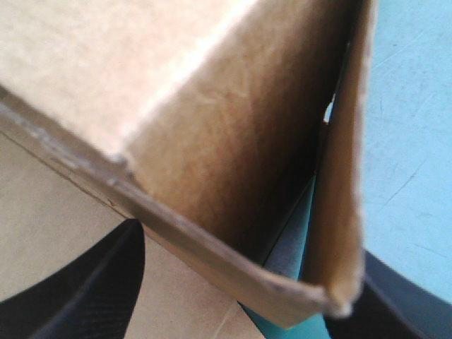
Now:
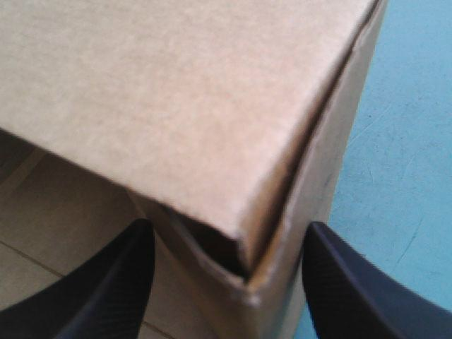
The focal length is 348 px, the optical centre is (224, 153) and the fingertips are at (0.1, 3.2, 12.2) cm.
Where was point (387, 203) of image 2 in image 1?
[392, 140]
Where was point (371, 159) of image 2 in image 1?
[386, 93]
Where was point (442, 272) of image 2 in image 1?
[434, 214]
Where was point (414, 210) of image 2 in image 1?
[419, 150]
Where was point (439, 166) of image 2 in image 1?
out of view
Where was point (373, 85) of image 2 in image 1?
[408, 10]
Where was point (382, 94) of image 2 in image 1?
[414, 21]
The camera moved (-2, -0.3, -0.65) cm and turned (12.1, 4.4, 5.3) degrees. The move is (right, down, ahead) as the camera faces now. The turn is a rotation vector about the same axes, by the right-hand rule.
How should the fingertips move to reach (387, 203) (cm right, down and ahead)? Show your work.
Same point in image 1: (392, 140)
Lens distortion: small
Corrected for the turn = (392, 140) rotated by (-12.1, -4.4, -5.3) degrees = (363, 199)
Disparity in x = 363 - 387 = -24 px
Pixels from centre = 363 - 224 = 139 px
Depth = (focal length * move right - pixels from centre * move ahead) / disparity = (348 * (-2) - 139 * (-0.65)) / (-24) = (-696 - (-90.35)) / (-24) = -605.65 / (-24) = 25.2 cm
Right of the camera: about 11.6 cm
Down from the camera: about 3.6 cm
From the fingertips = (right, down, depth) - fingertips = (11.6, 3.6, 25.2) - (0.1, 3.2, 12.2) = (11.5, 0.4, 13.0) cm
Between the fingers? no
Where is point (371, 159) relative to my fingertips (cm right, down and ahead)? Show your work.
Same point in image 1: (386, 93)
Lens distortion: small
Corrected for the turn = (386, 93) rotated by (-12.1, -4.4, -5.3) degrees = (349, 155)
Disparity in x = 349 - 371 = -22 px
Pixels from centre = 349 - 224 = 125 px
Depth = (focal length * move right - pixels from centre * move ahead) / disparity = (348 * (-2) - 125 * (-0.65)) / (-22) = (-696 - (-81.25)) / (-22) = -614.75 / (-22) = 27.9 cm
Right of the camera = (x - centre x) * depth / focal length = (371 - 224) * 27.9 / 348 = 11.8 cm
Down from the camera = (y - centre y) * depth / focal length = (159 - 153) * 27.9 / 348 = 0.5 cm
From the fingertips = (right, down, depth) - fingertips = (11.8, 0.5, 27.9) - (0.1, 3.2, 12.2) = (11.7, -2.7, 15.7) cm
Between the fingers? no
